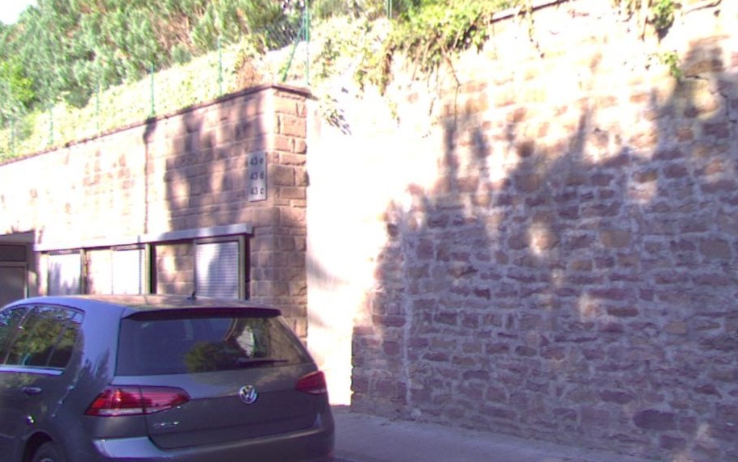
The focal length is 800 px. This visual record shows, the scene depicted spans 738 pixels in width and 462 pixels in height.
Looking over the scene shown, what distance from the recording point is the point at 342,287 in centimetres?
1108

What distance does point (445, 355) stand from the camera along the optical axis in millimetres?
7884

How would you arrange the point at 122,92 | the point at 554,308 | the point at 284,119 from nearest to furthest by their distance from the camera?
the point at 554,308 < the point at 284,119 < the point at 122,92

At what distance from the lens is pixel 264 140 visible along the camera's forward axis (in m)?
10.5

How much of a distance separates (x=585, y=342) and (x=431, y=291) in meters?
1.85

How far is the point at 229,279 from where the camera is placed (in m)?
10.9

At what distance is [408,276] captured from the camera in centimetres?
828

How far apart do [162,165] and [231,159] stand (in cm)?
186

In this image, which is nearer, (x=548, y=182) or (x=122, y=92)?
(x=548, y=182)

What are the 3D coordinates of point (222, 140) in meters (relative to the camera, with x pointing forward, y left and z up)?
(11.30, 1.92, 1.17)

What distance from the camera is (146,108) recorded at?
49.8 ft

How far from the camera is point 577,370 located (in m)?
6.69

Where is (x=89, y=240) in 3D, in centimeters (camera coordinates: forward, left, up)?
(1436, 459, -18)

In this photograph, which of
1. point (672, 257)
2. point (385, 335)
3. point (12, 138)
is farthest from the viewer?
point (12, 138)

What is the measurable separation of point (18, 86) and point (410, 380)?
15030 millimetres

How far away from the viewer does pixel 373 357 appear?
8.80m

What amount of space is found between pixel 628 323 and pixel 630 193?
1.03 meters

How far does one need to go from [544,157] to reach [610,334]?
1.60 metres

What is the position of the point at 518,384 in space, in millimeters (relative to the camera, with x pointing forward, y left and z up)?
(7135, -1358, -1349)

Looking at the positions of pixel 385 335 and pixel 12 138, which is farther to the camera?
pixel 12 138

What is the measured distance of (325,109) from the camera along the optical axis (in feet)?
35.9

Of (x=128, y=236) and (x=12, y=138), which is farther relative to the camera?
(x=12, y=138)

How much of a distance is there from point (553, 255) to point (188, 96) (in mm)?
8839
